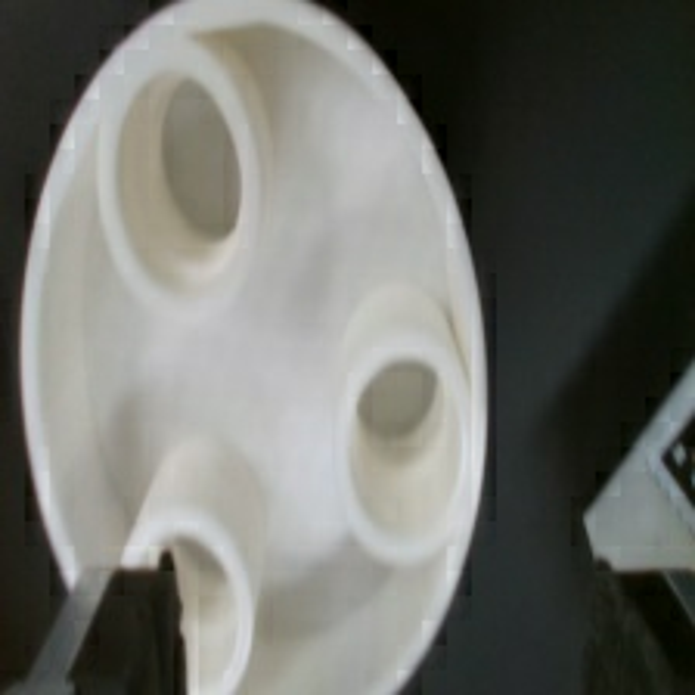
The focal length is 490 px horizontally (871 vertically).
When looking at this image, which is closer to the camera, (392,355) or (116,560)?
(392,355)

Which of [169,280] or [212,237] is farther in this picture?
[212,237]

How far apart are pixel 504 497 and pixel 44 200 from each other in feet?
0.412

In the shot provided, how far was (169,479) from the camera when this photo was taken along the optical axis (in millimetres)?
122

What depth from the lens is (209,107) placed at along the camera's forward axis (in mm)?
121

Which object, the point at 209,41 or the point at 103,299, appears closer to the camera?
the point at 209,41

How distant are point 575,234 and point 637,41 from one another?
0.099 feet

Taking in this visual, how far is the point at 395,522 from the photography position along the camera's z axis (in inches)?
4.60

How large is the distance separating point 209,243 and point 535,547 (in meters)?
0.108

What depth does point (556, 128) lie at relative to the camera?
128 mm

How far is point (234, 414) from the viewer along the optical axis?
0.428 ft

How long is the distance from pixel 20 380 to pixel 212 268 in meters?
0.070

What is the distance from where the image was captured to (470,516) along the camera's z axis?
11.2 cm

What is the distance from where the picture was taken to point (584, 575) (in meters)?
0.153

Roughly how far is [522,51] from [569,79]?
0.013 meters

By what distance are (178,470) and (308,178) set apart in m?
0.053

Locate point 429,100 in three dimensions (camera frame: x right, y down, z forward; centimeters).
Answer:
(2.0, -3.5, 12.6)

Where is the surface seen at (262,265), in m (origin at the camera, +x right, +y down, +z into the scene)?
(-0.023, -0.011, 0.123)

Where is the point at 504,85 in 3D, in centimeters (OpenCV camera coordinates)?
(3.9, -3.7, 12.5)

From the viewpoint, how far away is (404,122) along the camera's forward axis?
100mm

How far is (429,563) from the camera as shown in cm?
12.1
